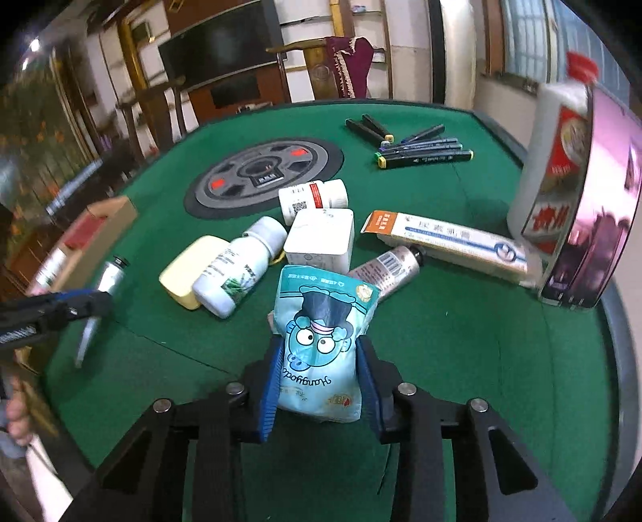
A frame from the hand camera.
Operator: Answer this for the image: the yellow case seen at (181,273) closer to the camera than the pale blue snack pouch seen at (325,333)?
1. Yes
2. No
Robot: 2. No
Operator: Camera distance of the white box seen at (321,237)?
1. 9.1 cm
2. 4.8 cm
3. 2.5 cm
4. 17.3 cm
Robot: 4. 17.3 cm
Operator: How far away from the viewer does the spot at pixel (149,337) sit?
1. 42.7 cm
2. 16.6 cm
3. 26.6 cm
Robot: 2. 16.6 cm
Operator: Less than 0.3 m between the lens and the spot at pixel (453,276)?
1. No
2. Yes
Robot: 2. Yes
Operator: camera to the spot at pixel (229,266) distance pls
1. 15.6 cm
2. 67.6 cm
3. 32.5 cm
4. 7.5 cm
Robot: 1. 15.6 cm
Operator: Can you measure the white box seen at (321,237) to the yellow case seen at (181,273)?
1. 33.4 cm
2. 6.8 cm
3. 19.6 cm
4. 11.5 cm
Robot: 4. 11.5 cm
